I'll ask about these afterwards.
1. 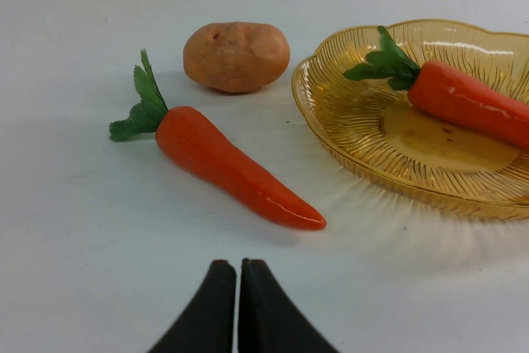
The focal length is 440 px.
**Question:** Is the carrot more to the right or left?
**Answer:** Right.

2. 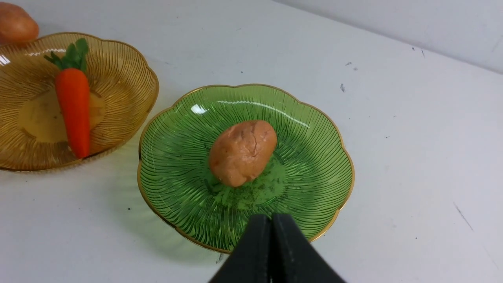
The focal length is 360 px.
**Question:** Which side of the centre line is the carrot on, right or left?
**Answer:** Left.

